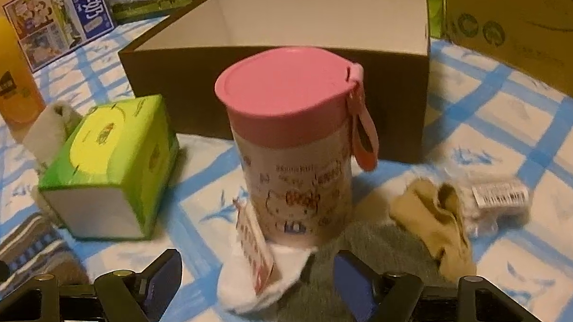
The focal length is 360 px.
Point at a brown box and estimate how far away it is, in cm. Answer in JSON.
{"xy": [375, 24], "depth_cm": 47.0}
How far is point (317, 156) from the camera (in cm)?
22.6
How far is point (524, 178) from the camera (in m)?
0.281
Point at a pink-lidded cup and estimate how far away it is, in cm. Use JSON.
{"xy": [295, 103], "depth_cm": 20.2}
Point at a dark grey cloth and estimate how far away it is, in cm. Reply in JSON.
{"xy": [314, 321], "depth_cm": 20.9}
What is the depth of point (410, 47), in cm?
46.6
